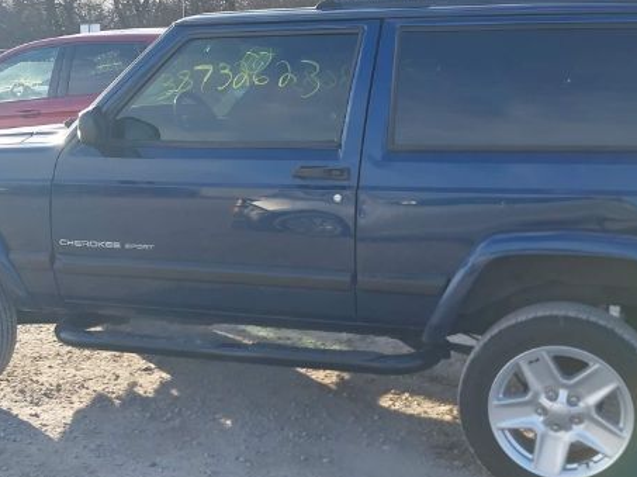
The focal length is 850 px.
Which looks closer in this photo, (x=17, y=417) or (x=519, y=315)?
(x=519, y=315)

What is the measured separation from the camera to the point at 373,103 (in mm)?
3585

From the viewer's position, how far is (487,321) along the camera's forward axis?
3.66m

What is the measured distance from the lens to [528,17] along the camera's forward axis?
11.3 ft

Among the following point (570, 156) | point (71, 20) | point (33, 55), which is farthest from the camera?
point (71, 20)

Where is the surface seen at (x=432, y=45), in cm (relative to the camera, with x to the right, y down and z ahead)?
(48, -80, 357)

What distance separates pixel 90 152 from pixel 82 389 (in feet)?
4.40

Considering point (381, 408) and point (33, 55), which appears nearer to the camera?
point (381, 408)

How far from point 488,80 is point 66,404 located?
2.61 metres

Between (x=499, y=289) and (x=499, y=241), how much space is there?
269 mm

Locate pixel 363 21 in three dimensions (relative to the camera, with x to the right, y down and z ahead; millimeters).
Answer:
(195, -928, 3685)

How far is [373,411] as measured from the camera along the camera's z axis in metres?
4.29

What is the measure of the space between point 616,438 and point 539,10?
1.73 m

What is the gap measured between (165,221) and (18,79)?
5.25 meters

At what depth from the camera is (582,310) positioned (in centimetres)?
331

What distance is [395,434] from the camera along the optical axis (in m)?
4.03

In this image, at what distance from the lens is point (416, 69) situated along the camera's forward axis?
3577 millimetres

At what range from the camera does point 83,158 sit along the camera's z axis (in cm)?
395

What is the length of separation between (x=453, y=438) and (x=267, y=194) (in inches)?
57.5

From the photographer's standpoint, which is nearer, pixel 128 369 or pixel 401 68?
pixel 401 68

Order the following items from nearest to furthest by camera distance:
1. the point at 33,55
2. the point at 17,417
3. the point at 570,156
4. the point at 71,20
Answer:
the point at 570,156 → the point at 17,417 → the point at 33,55 → the point at 71,20

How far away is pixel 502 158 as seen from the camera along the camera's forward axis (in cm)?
338

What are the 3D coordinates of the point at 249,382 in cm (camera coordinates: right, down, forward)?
(-37, 78, 464)
